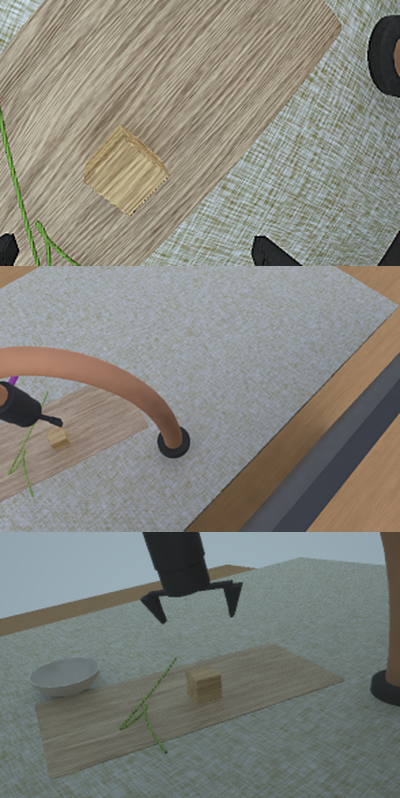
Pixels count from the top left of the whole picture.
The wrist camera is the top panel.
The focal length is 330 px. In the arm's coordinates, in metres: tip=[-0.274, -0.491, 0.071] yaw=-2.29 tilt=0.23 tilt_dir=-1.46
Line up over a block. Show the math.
Block: pixel (126, 171)
Spot straight below the gripper: (120, 176)
Offset right in the picture ≈ 0.004 m
Offset up in the picture ≈ 0.003 m
Picture right, in the arm's axes = (cos(yaw), sin(yaw)) = (cos(-2.29), sin(-2.29)) = (-0.659, -0.752)
Picture up, in the arm's axes = (-sin(yaw), cos(yaw)) = (0.752, -0.659)
Move = offset right * picture right + offset up * picture up = 0.004 * (-0.659, -0.752) + 0.003 * (0.752, -0.659) = (0.000, -0.005) m
Target = tip + move = (-0.274, -0.491) + (0.000, -0.005) = (-0.274, -0.496) m
Length of the move = sqrt(0.000^2 + (-0.005)^2) = 0.005 m
Lined up already (within 0.02 m)? 0.005 < 0.02, so yes
